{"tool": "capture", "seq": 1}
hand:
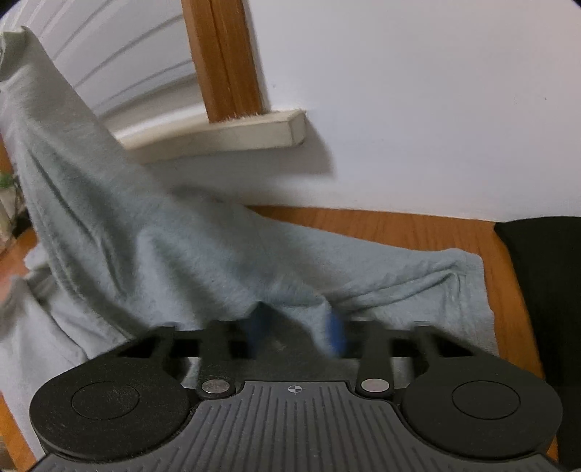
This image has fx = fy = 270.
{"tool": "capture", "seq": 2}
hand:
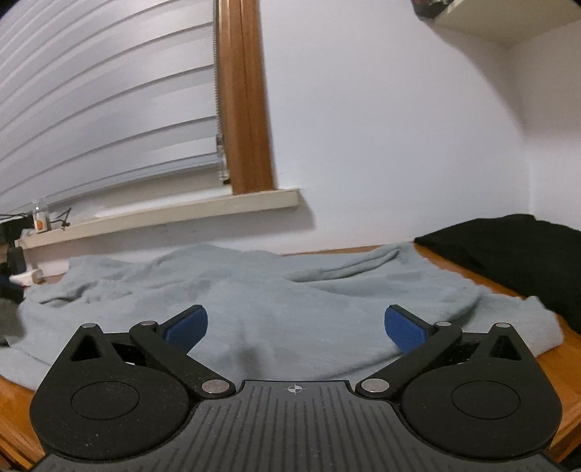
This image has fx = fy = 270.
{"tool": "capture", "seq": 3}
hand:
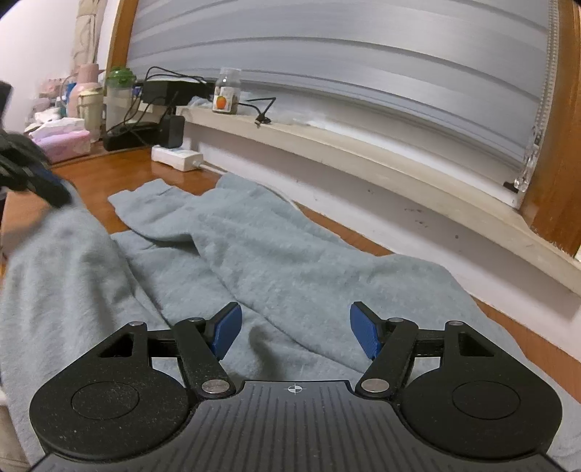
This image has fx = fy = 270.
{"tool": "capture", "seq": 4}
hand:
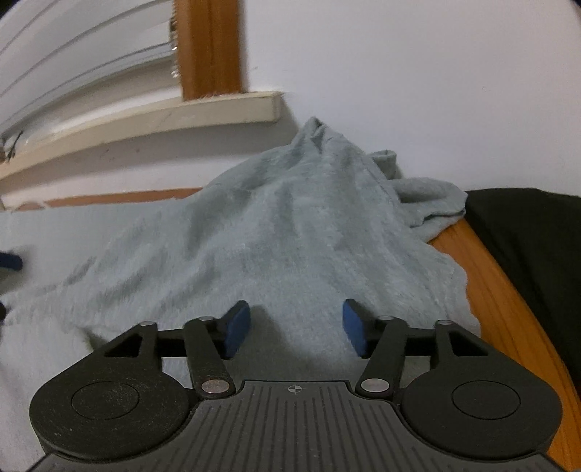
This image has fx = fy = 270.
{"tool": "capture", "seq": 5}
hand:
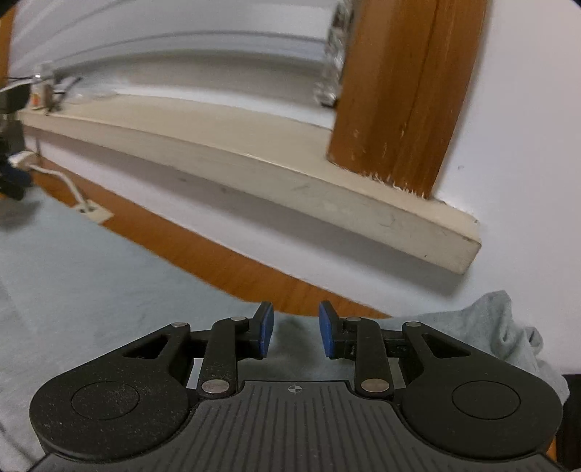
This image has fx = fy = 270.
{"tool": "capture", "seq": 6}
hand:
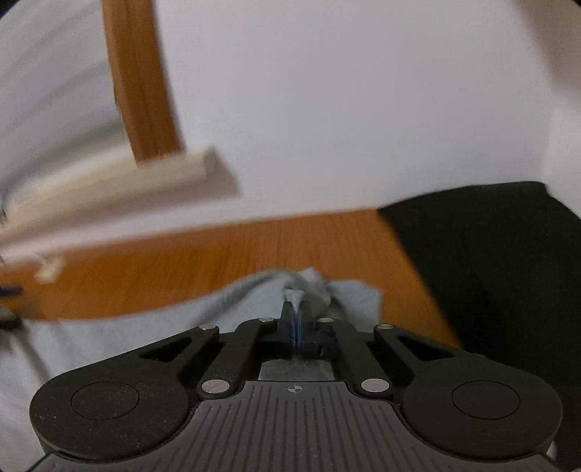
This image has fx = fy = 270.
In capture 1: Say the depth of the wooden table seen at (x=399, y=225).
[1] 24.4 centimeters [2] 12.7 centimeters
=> [1] 24.4 centimeters
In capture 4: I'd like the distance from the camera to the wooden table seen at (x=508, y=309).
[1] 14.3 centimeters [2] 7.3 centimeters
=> [1] 14.3 centimeters
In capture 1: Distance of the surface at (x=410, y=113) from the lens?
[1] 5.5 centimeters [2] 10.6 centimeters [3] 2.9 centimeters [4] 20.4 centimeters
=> [4] 20.4 centimeters
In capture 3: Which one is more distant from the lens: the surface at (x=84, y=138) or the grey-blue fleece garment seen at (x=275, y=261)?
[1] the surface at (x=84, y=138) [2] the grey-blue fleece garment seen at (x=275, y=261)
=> [1] the surface at (x=84, y=138)
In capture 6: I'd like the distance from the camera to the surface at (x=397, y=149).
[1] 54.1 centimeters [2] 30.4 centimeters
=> [2] 30.4 centimeters
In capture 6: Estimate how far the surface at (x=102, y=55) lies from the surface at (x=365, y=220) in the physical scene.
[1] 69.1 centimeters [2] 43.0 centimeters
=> [2] 43.0 centimeters
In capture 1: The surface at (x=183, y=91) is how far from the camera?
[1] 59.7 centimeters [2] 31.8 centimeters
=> [2] 31.8 centimeters
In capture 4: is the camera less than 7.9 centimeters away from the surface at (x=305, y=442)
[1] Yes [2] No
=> [1] Yes
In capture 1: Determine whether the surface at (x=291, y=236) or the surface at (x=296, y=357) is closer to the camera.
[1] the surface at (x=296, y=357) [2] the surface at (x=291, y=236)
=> [1] the surface at (x=296, y=357)
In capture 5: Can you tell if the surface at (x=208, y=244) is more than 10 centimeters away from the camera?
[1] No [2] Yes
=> [2] Yes
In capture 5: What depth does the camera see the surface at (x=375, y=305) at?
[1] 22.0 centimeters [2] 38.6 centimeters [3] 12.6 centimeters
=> [1] 22.0 centimeters
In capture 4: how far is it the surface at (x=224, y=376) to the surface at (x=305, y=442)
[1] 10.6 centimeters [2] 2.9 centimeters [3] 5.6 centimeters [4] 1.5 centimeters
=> [2] 2.9 centimeters
